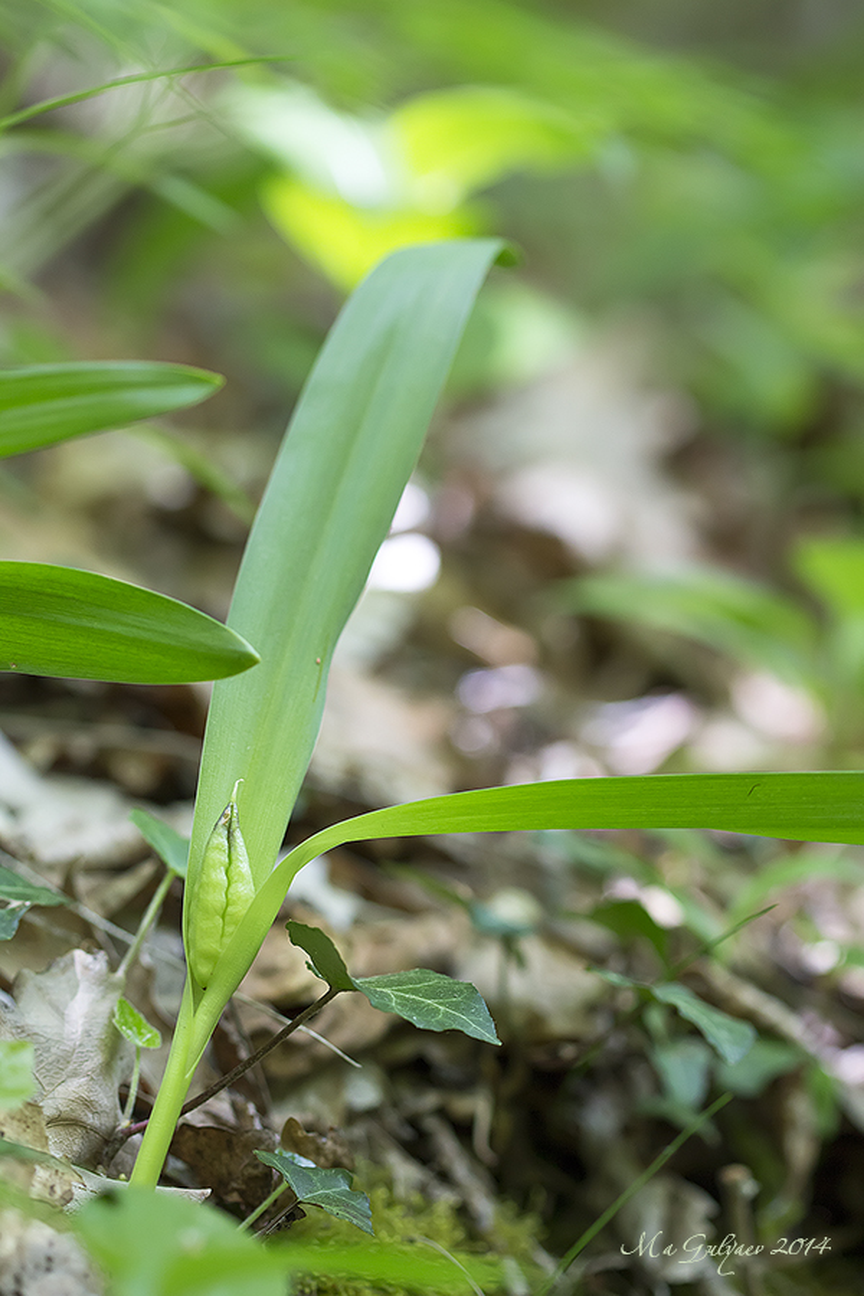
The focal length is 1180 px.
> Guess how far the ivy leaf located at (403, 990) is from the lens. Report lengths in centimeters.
21.7
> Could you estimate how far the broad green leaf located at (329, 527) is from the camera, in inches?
9.4
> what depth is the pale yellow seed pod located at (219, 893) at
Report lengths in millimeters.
208
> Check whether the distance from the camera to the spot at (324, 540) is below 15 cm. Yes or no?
no
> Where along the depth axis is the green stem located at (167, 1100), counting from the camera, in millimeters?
197
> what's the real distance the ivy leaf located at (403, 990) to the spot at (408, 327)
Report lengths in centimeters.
14.4
